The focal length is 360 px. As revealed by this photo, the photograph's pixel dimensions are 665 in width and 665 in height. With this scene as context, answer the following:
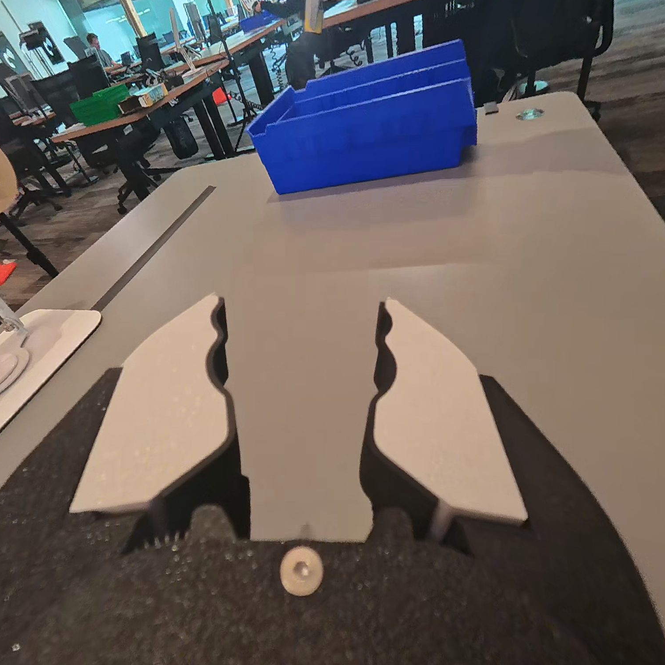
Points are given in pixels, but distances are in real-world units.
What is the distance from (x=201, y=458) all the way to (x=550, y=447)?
70 millimetres

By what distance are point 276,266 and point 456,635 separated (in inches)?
15.33

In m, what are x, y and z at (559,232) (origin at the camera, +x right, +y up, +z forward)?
(0.203, 0.092, 0.341)

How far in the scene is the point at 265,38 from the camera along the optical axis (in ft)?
11.267

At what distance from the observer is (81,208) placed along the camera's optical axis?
131.37 inches

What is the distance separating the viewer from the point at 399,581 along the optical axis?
5.0 cm

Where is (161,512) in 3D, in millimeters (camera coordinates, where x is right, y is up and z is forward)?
(-30, -31, 60)

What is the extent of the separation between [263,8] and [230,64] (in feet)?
4.202

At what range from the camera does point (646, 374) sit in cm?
23.2

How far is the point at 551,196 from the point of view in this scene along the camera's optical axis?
0.384 m

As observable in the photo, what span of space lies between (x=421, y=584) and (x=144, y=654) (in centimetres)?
3.6

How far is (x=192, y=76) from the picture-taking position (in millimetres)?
2383

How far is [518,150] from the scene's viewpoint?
1.539 feet

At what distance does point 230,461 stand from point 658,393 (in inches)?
10.12

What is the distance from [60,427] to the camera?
6.9 cm

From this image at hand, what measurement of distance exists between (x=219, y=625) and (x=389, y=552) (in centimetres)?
2.4

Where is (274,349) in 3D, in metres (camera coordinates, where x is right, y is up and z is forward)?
(-0.055, -0.014, 0.315)

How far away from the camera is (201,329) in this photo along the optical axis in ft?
0.334
